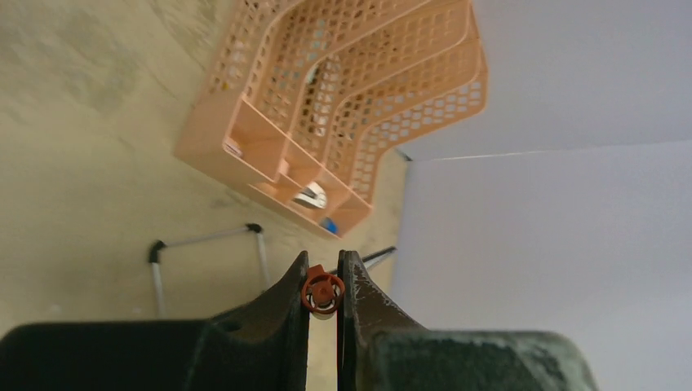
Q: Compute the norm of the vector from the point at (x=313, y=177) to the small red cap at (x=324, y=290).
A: 405 millimetres
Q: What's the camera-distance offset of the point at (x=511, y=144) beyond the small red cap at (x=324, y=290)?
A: 768 millimetres
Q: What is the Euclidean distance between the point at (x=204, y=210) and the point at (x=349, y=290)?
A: 380 millimetres
